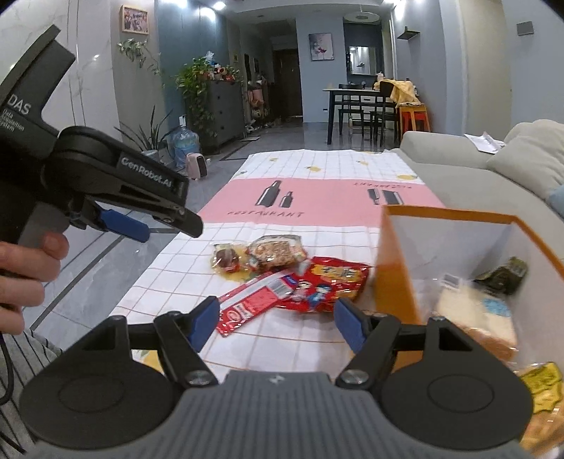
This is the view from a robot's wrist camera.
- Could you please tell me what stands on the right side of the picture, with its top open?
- It is an open cardboard box with some packets inside.
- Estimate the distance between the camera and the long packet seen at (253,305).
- I'd say 0.32m.
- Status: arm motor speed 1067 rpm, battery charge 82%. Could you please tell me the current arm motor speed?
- 1067 rpm.
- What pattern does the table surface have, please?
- It has a checked grid pattern of thin lines.
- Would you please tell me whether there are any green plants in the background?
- Yes, there are green plants in the background.
